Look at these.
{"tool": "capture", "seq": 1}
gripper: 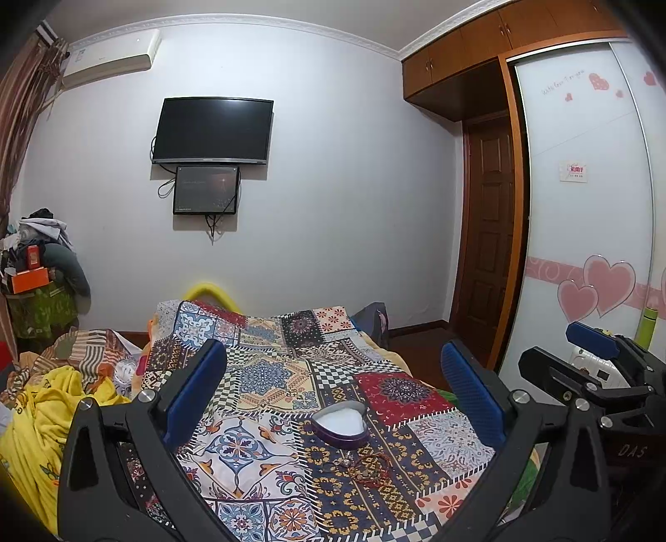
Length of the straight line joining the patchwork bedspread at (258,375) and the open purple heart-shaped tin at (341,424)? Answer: Roughly 9.4 inches in a straight line.
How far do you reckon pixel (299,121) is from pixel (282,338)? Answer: About 53.4 inches apart.
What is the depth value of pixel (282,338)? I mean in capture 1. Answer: I'd estimate 35.2 inches.
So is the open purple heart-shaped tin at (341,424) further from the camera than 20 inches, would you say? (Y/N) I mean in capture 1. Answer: N
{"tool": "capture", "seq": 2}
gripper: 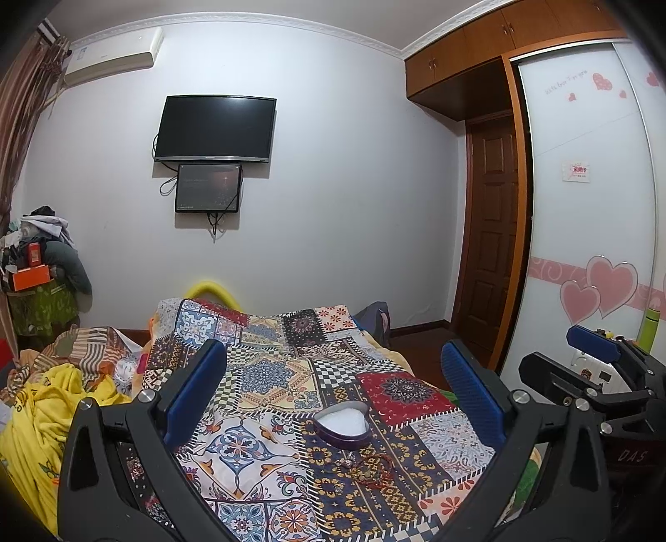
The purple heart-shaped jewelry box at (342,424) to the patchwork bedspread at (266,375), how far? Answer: Estimated: 8.9 inches.
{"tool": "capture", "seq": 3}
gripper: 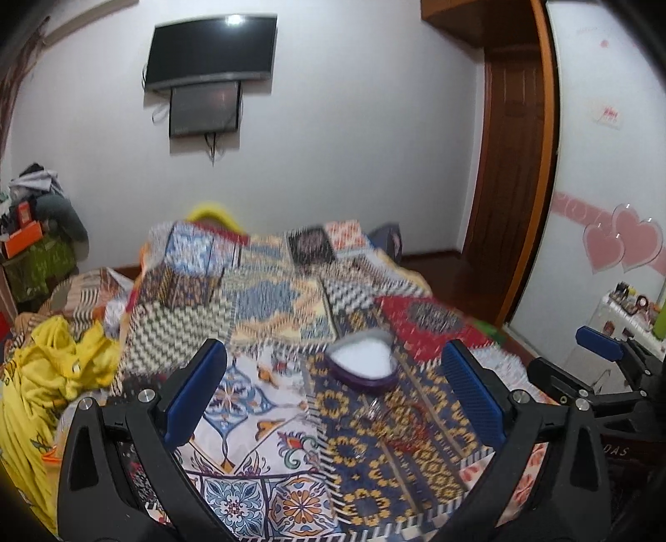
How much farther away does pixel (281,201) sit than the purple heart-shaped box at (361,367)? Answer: Around 46.3 inches, I think.
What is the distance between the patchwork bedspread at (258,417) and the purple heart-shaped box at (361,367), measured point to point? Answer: It's about 5.5 inches.
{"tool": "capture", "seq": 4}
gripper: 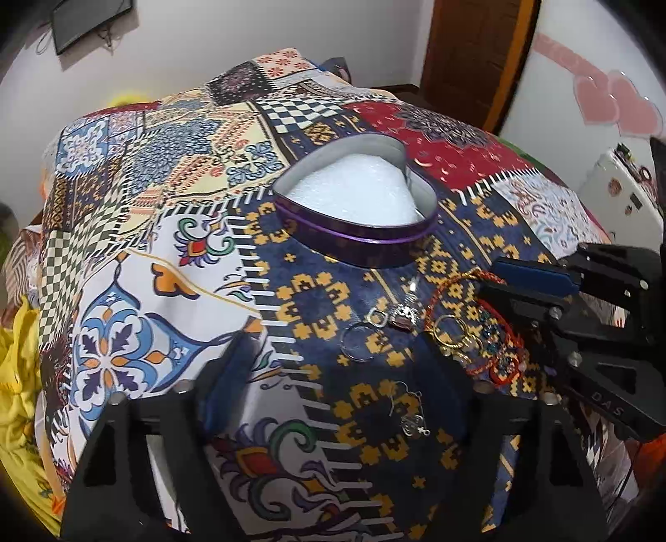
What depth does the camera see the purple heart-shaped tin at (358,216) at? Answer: Roughly 5.3 inches from the viewpoint.
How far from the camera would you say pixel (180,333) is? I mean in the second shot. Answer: Maybe 25.0 inches.
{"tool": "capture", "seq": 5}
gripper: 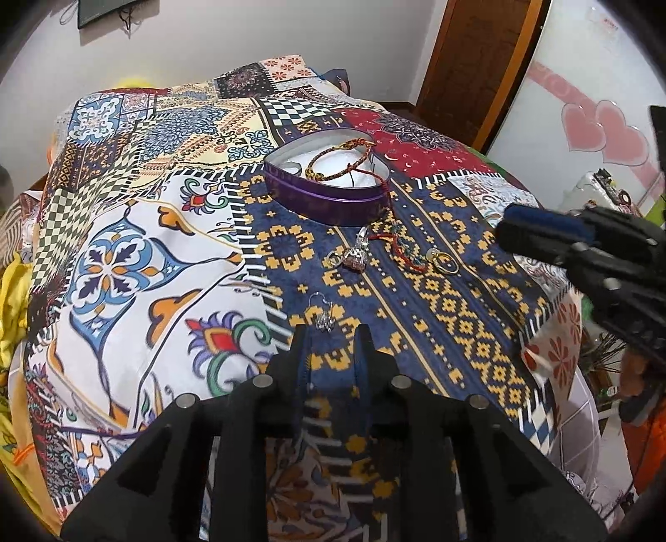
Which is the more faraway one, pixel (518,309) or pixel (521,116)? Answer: Looks like pixel (521,116).
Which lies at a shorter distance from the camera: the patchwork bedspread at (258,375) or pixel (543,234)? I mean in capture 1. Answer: The patchwork bedspread at (258,375) is nearer the lens.
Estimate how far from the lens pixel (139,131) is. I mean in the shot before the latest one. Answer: Around 12.8 inches.
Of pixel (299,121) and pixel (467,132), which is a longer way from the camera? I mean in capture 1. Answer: Pixel (467,132) is further.
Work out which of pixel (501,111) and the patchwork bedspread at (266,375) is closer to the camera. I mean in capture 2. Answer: The patchwork bedspread at (266,375) is nearer.
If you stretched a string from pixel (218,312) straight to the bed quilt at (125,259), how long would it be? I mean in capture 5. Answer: It's about 3.2 inches.
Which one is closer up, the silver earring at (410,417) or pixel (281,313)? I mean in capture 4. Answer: The silver earring at (410,417) sits closer.
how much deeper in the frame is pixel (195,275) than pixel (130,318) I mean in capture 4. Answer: Something like 1.5 inches.
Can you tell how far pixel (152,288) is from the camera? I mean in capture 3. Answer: Its depth is about 19.8 inches.
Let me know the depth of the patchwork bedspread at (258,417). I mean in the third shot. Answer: I'd say 8.9 inches.
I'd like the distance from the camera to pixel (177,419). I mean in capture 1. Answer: 2.4 inches or so.
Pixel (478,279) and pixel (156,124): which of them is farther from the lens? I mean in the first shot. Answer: pixel (478,279)
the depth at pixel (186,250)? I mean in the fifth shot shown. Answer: Pixel (186,250) sits about 6.1 inches away.
